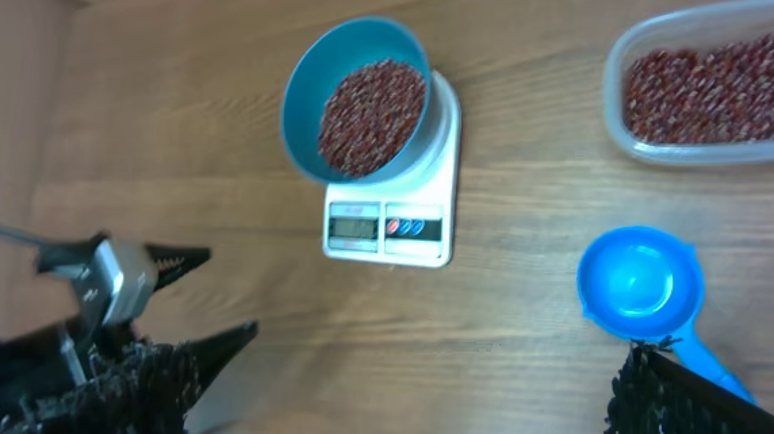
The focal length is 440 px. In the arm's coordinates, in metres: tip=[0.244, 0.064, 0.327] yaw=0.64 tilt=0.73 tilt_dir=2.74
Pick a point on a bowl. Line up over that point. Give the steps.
Bowl: pixel (709, 26)
Where the gripper would land: (564, 310)
Error right in the picture ≈ 0.123 m
Error up in the picture ≈ 0.217 m
Picture right, in the arm's axes = (cos(yaw), sin(yaw)) = (cos(0.64), sin(0.64)) = (0.802, 0.597)
Picture up, in the arm's axes = (-sin(yaw), cos(yaw)) = (-0.597, 0.802)
Move = error right × picture right + error up × picture up = 0.123 × (0.802, 0.597) + 0.217 × (-0.597, 0.802) = (-0.031, 0.247) m
Goal = tip + move = (0.244, 0.064) + (-0.031, 0.247) = (0.213, 0.311) m
Length of the move = √((-0.031)² + 0.247²) = 0.249 m
Lined up already (within 0.02 m)? 0.249 ≥ 0.02, so no
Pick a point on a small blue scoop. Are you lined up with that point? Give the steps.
Small blue scoop: pixel (640, 288)
Where the gripper would land: (564, 310)
Error right in the picture ≈ 0.062 m
Error up in the picture ≈ 0.020 m
Picture right, in the arm's axes = (cos(yaw), sin(yaw)) = (cos(0.64), sin(0.64)) = (0.802, 0.597)
Picture up, in the arm's axes = (-sin(yaw), cos(yaw)) = (-0.597, 0.802)
Move = error right × picture right + error up × picture up = 0.062 × (0.802, 0.597) + 0.020 × (-0.597, 0.802) = (0.038, 0.053) m
Goal = tip + move = (0.244, 0.064) + (0.038, 0.053) = (0.282, 0.117) m
Length of the move = √(0.038² + 0.053²) = 0.065 m
Lined up (within 0.02 m)? 0.065 ≥ 0.02, so no
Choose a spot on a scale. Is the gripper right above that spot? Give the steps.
Scale: pixel (389, 218)
Where the gripper would land: (564, 310)
Error right in the picture ≈ -0.173 m
Error up in the picture ≈ 0.093 m
Picture right, in the arm's axes = (cos(yaw), sin(yaw)) = (cos(0.64), sin(0.64)) = (0.802, 0.597)
Picture up, in the arm's axes = (-sin(yaw), cos(yaw)) = (-0.597, 0.802)
Move = error right × picture right + error up × picture up = -0.173 × (0.802, 0.597) + 0.093 × (-0.597, 0.802) = (-0.194, -0.029) m
Goal = tip + move = (0.244, 0.064) + (-0.194, -0.029) = (0.050, 0.035) m
Length of the move = √((-0.194)² + (-0.029)²) = 0.196 m
Lined up (within 0.02 m)? 0.196 ≥ 0.02, so no
